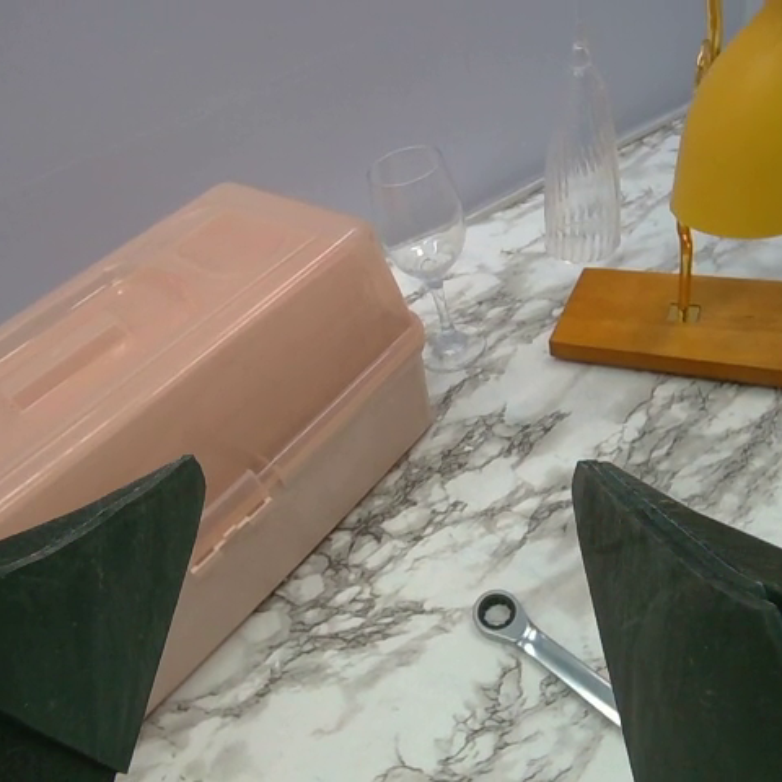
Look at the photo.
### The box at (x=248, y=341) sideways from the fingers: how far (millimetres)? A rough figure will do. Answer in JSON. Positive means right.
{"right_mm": -98}

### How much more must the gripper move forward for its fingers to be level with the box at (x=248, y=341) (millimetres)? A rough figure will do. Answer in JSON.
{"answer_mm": 199}

